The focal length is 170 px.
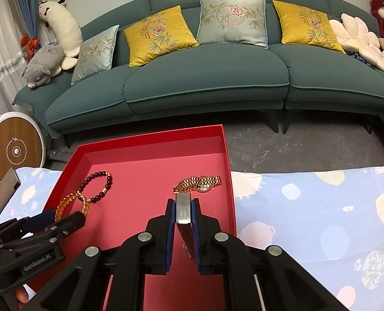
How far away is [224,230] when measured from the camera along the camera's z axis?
0.166m

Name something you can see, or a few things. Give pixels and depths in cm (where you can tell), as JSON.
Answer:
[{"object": "gold chain bracelet", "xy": [72, 201]}, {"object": "tray", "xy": [227, 156]}, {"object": "bead bracelet", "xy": [99, 185]}, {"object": "grey card", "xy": [1, 198]}, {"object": "gold watch", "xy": [199, 184], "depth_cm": 20.9}, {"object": "silver watch", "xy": [183, 212], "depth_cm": 10.3}]

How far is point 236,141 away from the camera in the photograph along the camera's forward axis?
0.825m

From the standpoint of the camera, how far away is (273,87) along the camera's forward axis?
58.0 cm

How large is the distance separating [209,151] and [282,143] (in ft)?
2.140

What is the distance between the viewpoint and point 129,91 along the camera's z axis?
2.265 feet

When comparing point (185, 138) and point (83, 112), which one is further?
point (83, 112)

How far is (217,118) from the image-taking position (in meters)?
0.985

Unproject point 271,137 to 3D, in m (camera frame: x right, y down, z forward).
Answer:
(0.392, -0.087, 0.795)

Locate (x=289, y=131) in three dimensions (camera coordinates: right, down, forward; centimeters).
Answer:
(50.5, -12.4, 79.9)

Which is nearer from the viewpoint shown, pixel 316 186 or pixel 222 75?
pixel 316 186

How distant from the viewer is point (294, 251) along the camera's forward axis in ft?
0.433

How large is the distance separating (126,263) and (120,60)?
127.4 centimetres

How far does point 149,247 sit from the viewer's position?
69 millimetres

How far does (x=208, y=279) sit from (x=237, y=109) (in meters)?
0.673

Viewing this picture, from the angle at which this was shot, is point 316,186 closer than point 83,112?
Yes

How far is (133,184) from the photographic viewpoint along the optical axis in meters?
0.235

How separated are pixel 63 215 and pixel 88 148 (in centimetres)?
11.8
